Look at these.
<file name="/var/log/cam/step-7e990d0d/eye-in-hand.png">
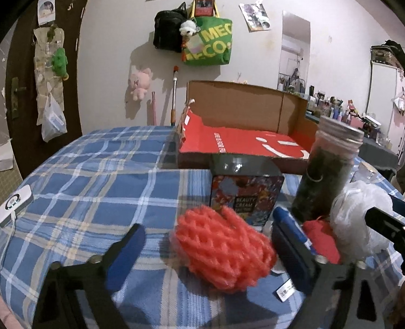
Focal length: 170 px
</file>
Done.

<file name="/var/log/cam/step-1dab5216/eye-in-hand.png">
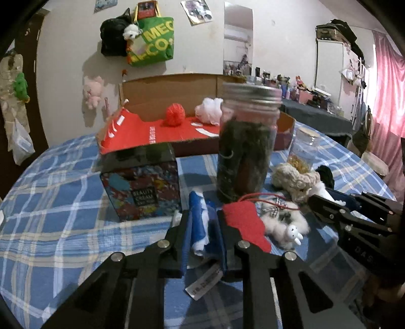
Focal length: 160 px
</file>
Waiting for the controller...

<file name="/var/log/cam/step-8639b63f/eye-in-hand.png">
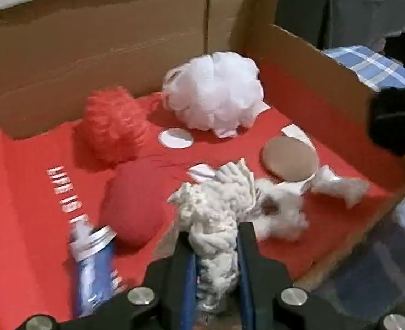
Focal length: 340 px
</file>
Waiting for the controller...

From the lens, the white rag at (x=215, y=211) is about 111 millimeters away.
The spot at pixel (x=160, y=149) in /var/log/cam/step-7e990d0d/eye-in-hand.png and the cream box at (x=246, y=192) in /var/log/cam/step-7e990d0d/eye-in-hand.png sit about 231 millimeters from each other.
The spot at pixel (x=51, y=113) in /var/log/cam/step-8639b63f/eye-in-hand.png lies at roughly 316 millimeters from the camera.
